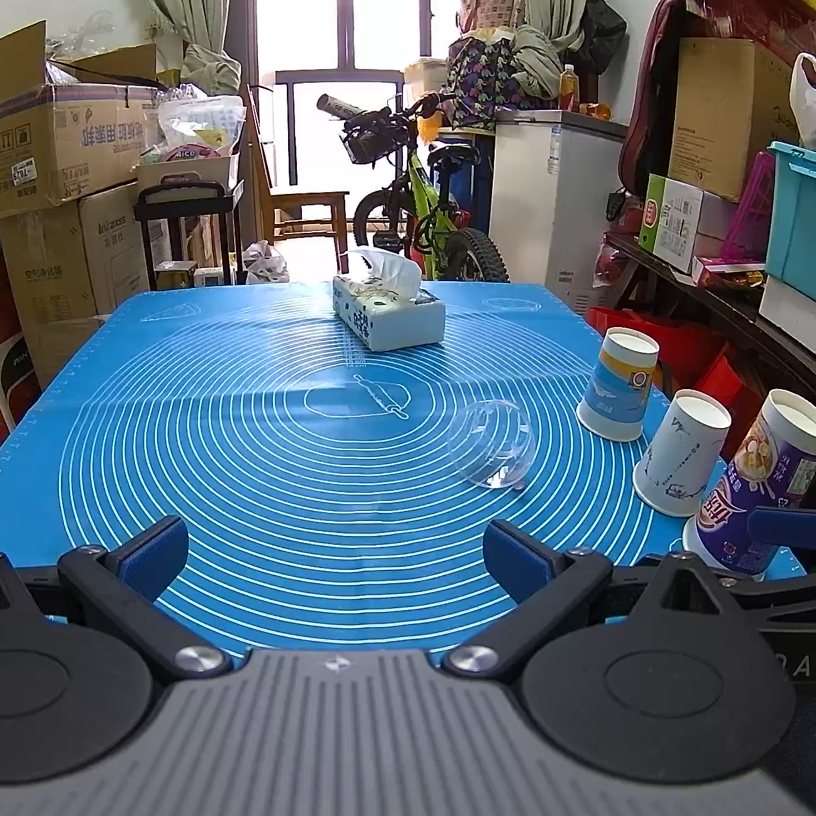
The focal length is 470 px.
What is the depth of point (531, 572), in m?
0.104
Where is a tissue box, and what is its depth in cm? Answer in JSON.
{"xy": [388, 321], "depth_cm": 48.4}
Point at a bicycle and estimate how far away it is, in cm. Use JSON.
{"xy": [457, 253], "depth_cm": 99.8}
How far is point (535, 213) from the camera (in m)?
1.442
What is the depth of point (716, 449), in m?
0.253
